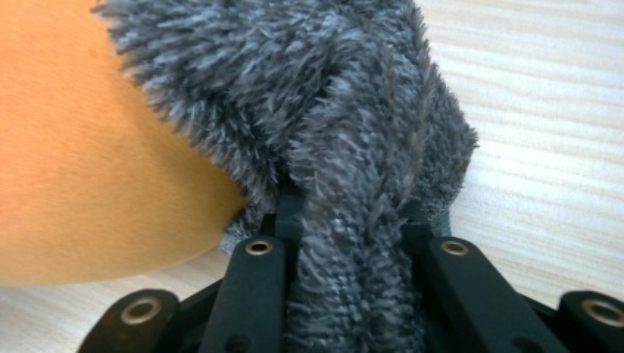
Compare the spot at pixel <364, 65> with the spot at pixel <598, 200>: which one is closer to the camera? Answer: the spot at pixel <364, 65>
Which has the larger depth value, the spot at pixel <80, 146> or the spot at pixel <437, 24>? Answer: the spot at pixel <437, 24>
From where this photo was taken, how far away is the spot at pixel <47, 319>? Measure in m. Answer: 0.135 m
What depth does the camera see the spot at pixel <346, 324> at? Measure in m. Answer: 0.067 m
So how far away from us is the spot at pixel <127, 19> in this picture? Measure in m. Answer: 0.067 m
Distance, the spot at pixel <80, 146> to the spot at pixel <47, 319>? Measure in m. Answer: 0.110 m
